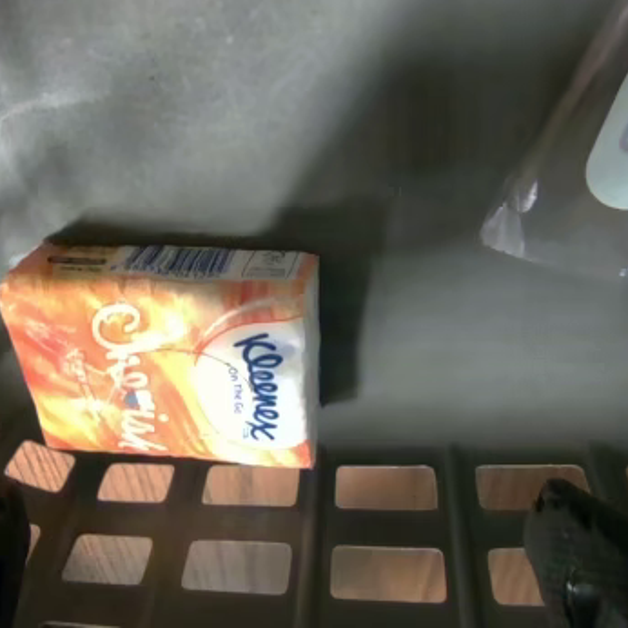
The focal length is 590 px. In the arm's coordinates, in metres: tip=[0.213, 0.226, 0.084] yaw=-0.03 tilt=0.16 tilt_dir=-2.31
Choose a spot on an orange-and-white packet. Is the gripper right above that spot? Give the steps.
Orange-and-white packet: at (164, 334)
Where the gripper would land: (291, 351)
Error right in the image: about -0.028 m
Error up in the image: about 0.000 m
Image right, in the arm's axes = (cos(yaw), sin(yaw)) = (cos(-0.03), sin(-0.03)) = (1.000, -0.030)
Image up, in the arm's axes = (-sin(yaw), cos(yaw)) = (0.030, 1.000)
Move = error right * image right + error up * image up = -0.028 * (1.000, -0.030) + 0.000 * (0.030, 1.000) = (-0.028, 0.001) m
New position = tip + move = (0.213, 0.226) + (-0.028, 0.001) = (0.185, 0.227) m
Length of the move = sqrt((-0.028)^2 + 0.001^2) = 0.028 m
Lined up (within 0.02 m)? 0.028 >= 0.02, so no
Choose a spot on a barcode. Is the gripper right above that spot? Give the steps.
Barcode: at (167, 262)
Where the gripper would land: (291, 351)
Error right in the image: about -0.031 m
Error up in the image: about 0.010 m
Image right, in the arm's axes = (cos(yaw), sin(yaw)) = (cos(-0.03), sin(-0.03)) = (1.000, -0.030)
Image up, in the arm's axes = (-sin(yaw), cos(yaw)) = (0.030, 1.000)
Move = error right * image right + error up * image up = -0.031 * (1.000, -0.030) + 0.010 * (0.030, 1.000) = (-0.031, 0.011) m
New position = tip + move = (0.213, 0.226) + (-0.031, 0.011) = (0.182, 0.237) m
Length of the move = sqrt((-0.031)^2 + 0.011^2) = 0.033 m
Lined up (within 0.02 m)? 0.033 >= 0.02, so no
